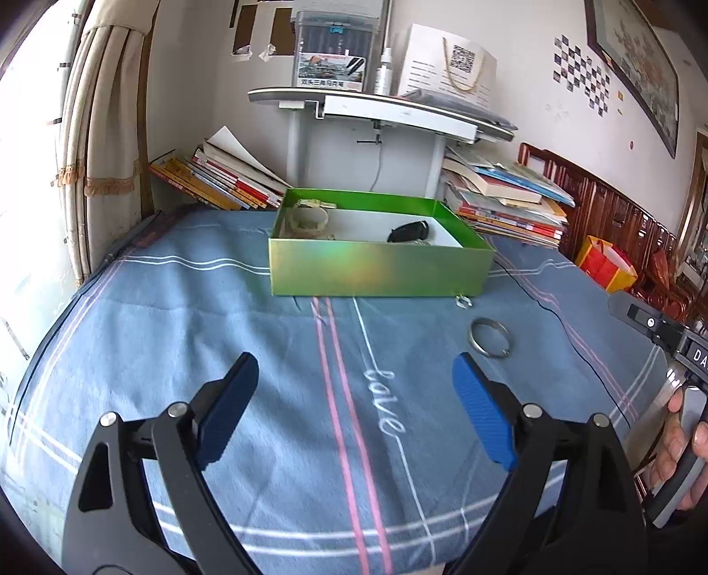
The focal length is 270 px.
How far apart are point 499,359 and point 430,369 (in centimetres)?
8.6

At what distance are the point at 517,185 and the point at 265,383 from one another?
22.65 inches

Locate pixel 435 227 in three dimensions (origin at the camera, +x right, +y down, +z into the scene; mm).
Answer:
(148, -98, 474)

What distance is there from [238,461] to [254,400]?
0.180 ft

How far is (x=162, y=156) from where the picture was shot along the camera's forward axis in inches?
16.94

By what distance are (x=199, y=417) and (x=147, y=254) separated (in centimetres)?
40.3

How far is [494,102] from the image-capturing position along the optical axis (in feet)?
1.89

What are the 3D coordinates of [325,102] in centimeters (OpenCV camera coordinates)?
(-3.8, -24.5, 31.6)

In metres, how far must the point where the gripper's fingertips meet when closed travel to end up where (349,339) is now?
0.14

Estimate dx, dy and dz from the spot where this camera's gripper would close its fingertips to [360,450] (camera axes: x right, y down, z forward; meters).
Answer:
(0.005, 0.087, 0.037)

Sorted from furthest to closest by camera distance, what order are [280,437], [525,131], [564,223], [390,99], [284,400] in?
[525,131] → [564,223] → [390,99] → [284,400] → [280,437]

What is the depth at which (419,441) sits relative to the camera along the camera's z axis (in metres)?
0.18

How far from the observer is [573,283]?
422 mm

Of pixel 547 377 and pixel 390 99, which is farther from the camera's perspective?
pixel 390 99

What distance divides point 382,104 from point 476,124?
0.541ft

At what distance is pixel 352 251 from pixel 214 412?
230mm

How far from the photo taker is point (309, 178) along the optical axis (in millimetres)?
645

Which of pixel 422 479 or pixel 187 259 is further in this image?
pixel 187 259

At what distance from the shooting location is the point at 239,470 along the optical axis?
140 millimetres

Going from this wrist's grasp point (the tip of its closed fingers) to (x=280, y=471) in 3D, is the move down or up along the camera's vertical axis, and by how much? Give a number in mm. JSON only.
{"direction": "down", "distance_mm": 95}

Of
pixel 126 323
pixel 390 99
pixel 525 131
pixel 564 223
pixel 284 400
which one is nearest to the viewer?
pixel 284 400

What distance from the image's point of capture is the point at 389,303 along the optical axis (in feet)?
1.05

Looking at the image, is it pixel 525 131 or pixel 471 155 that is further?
pixel 525 131

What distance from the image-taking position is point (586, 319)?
1.080 feet

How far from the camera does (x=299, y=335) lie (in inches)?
10.26

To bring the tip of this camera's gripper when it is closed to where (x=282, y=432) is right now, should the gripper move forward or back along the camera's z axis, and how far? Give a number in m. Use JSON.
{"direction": "forward", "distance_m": 0.042}

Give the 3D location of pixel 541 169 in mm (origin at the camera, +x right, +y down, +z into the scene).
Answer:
(644, -383, 713)
